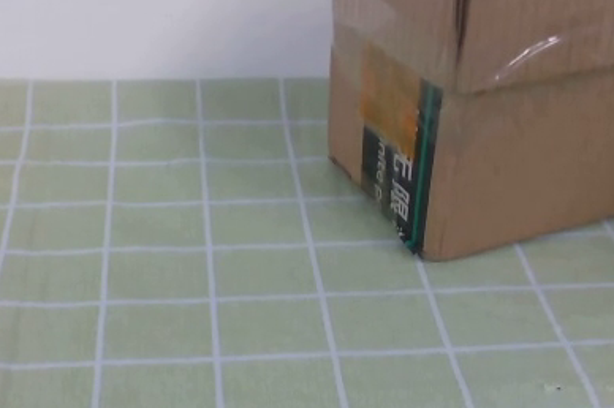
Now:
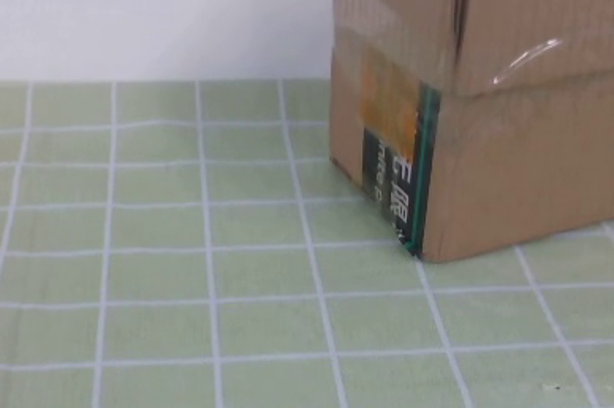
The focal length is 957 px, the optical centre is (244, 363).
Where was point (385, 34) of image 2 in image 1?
[386, 32]
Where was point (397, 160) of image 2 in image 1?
[398, 158]
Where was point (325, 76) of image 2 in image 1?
[324, 74]
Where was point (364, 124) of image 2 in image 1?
[364, 122]
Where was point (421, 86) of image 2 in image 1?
[422, 83]
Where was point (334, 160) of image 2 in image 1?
[333, 159]
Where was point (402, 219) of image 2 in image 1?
[403, 217]
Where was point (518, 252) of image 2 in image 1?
[519, 251]
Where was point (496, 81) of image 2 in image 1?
[497, 78]
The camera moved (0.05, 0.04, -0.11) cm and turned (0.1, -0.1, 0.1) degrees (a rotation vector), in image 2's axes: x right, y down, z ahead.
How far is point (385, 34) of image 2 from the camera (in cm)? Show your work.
In image 1: (386, 32)
Lens distortion: small
Without the rotation = (386, 32) rotated by (-0.1, 0.1, -0.1) degrees = (387, 34)
Parallax in x = 387 - 385 = 2 px, too small to triangulate
Depth ≈ 41.8 cm
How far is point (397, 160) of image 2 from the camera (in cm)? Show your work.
In image 1: (398, 158)
Lens distortion: small
Without the rotation = (398, 158) rotated by (-0.1, 0.1, -0.1) degrees = (399, 159)
Parallax in x = 399 - 397 = 2 px, too small to triangulate
Depth ≈ 43.9 cm
